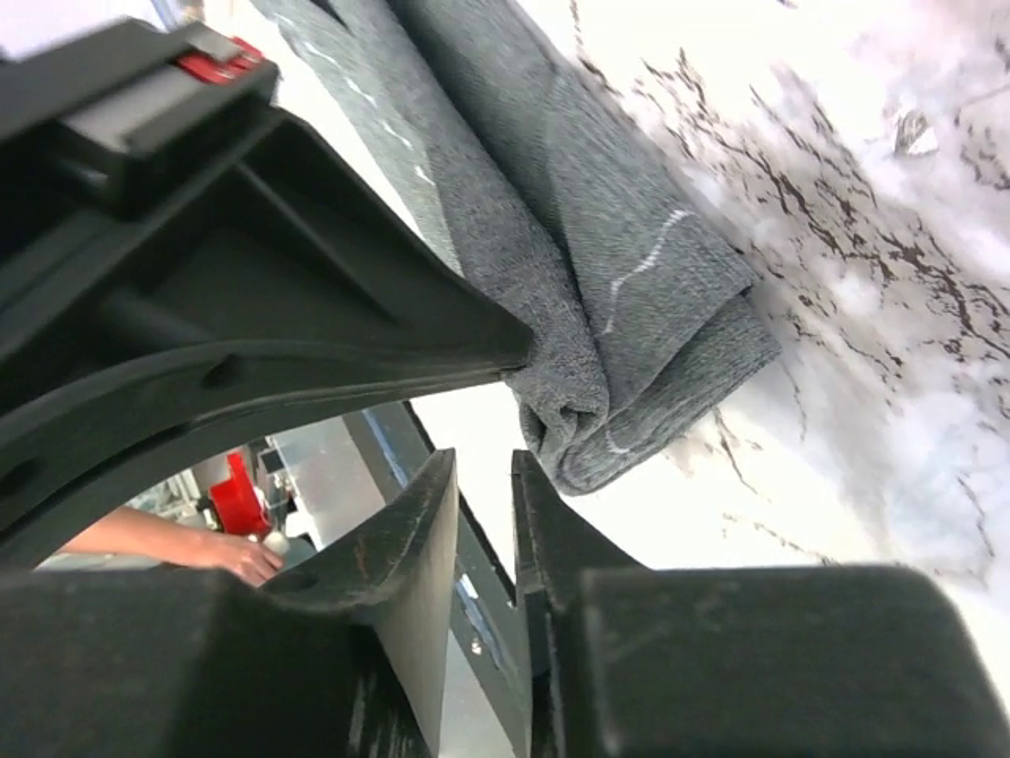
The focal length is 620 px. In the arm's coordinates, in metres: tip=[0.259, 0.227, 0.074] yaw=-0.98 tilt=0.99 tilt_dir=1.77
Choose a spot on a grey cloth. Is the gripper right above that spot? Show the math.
Grey cloth: at (527, 188)
Spot straight below the gripper: (586, 418)
Gap right in the picture ≈ -0.048 m
Gap up in the picture ≈ 0.048 m
Picture right, in the arm's axes = (cos(yaw), sin(yaw)) = (cos(-0.98), sin(-0.98)) = (0.557, -0.830)
Picture up, in the arm's axes = (-sin(yaw), cos(yaw)) = (0.830, 0.557)
Move = gap right · picture right + gap up · picture up = -0.048 · (0.557, -0.830) + 0.048 · (0.830, 0.557) = (0.013, 0.067) m
New position = tip + move = (0.259, 0.227) + (0.013, 0.067) = (0.272, 0.294) m
Length of the move = √(0.013² + 0.067²) = 0.068 m
Lined up (within 0.02 m)? 0.068 ≥ 0.02, so no
